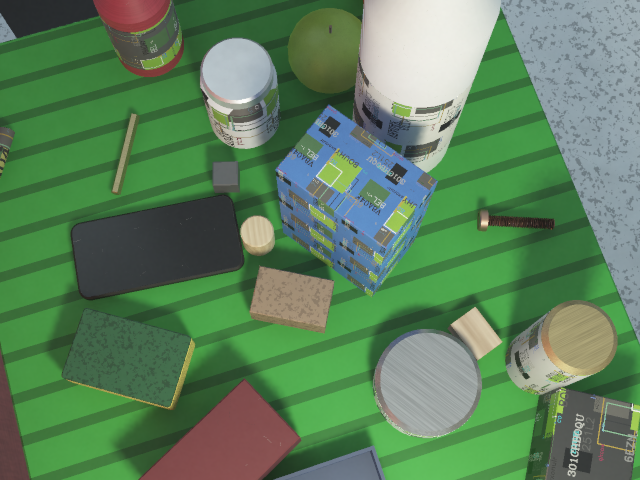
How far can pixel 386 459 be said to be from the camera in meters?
0.742

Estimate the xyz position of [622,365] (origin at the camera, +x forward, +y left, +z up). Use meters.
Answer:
(0.763, -0.251, -0.104)

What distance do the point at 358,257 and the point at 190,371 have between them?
0.180 meters

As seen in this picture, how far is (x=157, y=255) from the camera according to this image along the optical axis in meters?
0.778

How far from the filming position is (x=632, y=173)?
5.410 ft

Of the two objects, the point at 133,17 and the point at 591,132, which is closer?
the point at 133,17

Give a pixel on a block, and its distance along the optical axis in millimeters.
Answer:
[475, 333], 752 millimeters

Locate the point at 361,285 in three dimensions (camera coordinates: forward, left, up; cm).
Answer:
(76.3, -3.4, -3.8)

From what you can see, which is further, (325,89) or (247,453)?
(325,89)

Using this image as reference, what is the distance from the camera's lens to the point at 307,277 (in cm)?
74.9

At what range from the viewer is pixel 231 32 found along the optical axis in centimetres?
84.3

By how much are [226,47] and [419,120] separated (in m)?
0.169

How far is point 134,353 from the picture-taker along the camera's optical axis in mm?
731

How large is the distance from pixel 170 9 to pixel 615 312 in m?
0.451

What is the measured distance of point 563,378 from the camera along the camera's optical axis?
0.653 metres

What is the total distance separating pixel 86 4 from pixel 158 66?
588 mm

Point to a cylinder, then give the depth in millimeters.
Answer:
(257, 235), 759 millimeters

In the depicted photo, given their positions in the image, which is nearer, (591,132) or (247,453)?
(247,453)

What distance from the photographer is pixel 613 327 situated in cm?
63.8
